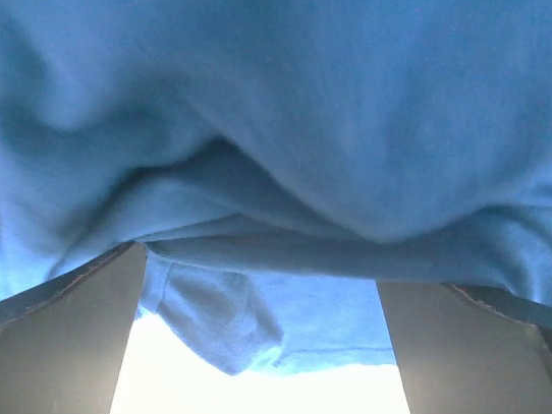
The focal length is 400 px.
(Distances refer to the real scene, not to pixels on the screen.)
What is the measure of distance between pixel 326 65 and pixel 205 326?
0.401ft

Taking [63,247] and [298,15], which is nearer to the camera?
[298,15]

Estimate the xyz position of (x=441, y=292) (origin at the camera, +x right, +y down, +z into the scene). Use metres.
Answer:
(0.039, 0.020, 0.096)

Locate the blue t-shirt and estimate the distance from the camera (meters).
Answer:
(260,71), 0.087 meters

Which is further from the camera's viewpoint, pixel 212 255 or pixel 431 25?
pixel 212 255

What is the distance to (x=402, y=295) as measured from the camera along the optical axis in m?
0.121

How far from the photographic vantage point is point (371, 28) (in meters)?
0.079

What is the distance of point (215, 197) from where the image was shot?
110 millimetres

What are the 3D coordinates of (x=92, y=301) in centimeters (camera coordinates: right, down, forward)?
(-4.8, 2.5, 10.2)

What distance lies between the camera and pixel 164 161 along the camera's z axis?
10.6 cm

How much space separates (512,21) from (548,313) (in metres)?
0.057

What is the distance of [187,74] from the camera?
0.090 metres

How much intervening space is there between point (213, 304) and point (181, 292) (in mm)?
14

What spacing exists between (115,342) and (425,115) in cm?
10.6

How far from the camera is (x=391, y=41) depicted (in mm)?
81

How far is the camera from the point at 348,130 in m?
0.093

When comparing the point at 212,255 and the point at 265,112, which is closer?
the point at 265,112

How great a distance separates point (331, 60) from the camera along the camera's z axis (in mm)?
83
